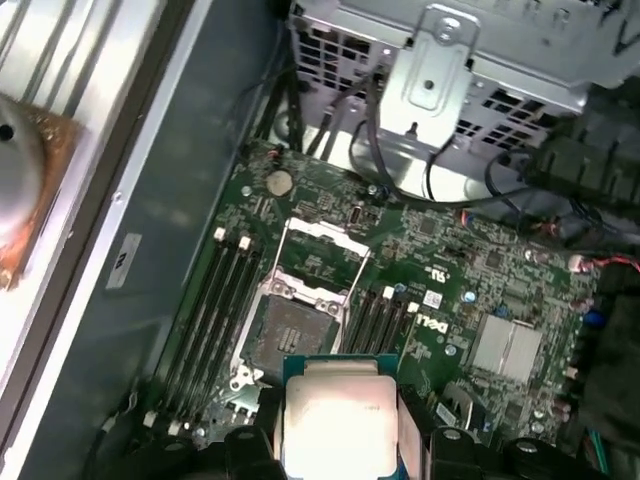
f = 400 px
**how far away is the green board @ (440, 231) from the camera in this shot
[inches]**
12

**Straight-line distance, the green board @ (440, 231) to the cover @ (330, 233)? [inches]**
3

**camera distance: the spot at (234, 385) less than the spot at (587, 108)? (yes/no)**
No.

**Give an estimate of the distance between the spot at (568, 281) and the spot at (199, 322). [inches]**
12

